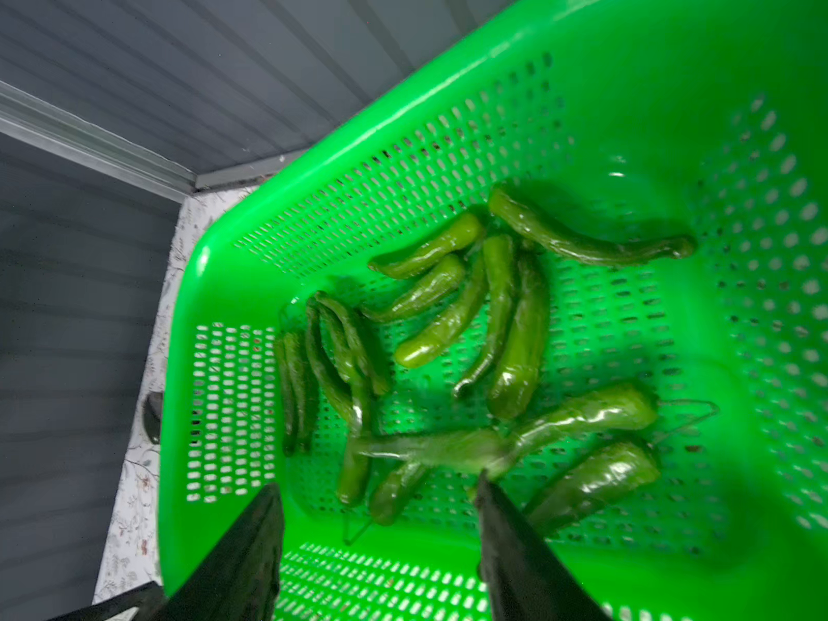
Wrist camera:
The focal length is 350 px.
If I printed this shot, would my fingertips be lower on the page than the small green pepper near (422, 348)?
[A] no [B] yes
[B] yes
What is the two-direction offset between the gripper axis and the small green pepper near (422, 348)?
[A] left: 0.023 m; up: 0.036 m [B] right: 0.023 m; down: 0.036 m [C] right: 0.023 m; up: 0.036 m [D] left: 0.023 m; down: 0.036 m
[B] right: 0.023 m; down: 0.036 m
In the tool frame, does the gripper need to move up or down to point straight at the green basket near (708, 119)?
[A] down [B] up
[B] up
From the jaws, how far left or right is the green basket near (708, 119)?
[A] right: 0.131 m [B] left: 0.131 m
[A] right: 0.131 m
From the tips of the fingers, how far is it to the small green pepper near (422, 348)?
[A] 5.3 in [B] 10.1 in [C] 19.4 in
[A] 5.3 in
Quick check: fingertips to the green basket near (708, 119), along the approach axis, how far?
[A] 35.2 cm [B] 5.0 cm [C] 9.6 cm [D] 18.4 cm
[C] 9.6 cm
